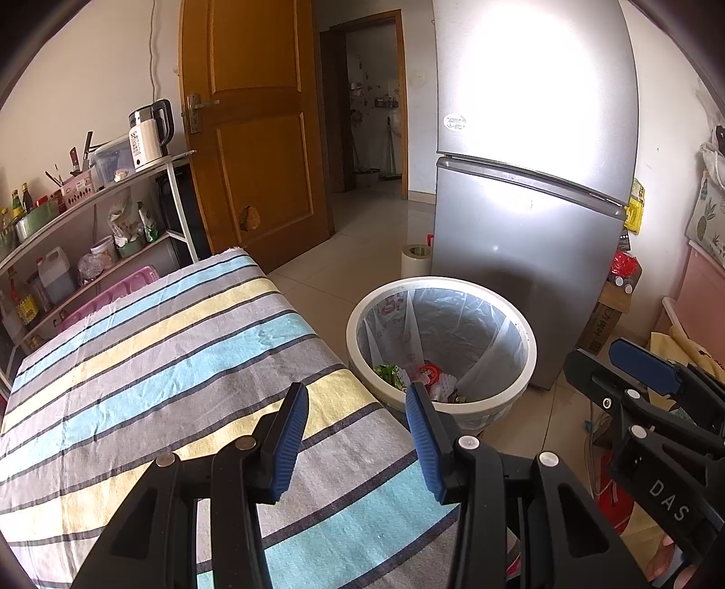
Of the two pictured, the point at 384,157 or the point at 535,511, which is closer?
the point at 535,511

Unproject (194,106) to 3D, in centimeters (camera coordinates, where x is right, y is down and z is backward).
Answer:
(-65.7, -84.0, -72.1)

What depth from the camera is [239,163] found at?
3.416 ft

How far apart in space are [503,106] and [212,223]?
1.165 m

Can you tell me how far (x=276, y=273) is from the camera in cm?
143.6

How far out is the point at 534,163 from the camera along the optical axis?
44.5 cm

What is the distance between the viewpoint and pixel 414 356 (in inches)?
19.32

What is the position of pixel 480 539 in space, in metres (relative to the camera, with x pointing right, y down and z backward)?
(0.026, 0.047, -0.041)

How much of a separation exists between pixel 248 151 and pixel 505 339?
1271 mm

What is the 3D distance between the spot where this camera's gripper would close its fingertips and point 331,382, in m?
0.102

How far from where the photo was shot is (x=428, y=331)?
0.470m

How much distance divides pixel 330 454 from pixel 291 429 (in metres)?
0.101

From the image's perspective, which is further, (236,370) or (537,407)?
(537,407)

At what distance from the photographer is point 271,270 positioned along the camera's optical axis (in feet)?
4.726

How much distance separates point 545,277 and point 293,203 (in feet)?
4.178

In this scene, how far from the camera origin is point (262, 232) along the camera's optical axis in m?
1.305

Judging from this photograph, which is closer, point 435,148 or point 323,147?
point 323,147

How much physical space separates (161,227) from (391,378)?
1320 millimetres

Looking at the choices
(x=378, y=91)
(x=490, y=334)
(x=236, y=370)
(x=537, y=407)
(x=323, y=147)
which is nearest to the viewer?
(x=236, y=370)

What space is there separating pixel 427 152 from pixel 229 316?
7.954ft

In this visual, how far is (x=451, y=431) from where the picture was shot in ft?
0.274

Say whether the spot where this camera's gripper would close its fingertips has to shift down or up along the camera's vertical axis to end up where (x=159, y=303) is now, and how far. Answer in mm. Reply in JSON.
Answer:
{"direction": "up", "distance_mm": 55}

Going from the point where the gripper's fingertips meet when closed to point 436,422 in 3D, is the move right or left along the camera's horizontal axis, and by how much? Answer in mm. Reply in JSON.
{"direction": "right", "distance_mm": 27}

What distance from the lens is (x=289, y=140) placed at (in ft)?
3.923

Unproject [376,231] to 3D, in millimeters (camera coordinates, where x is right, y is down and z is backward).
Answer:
(115, -580, -1835)

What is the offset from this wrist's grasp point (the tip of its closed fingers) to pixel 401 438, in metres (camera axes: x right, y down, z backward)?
(0.030, 0.052, -0.053)

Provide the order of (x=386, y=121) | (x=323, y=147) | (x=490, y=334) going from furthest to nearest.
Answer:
1. (x=386, y=121)
2. (x=323, y=147)
3. (x=490, y=334)
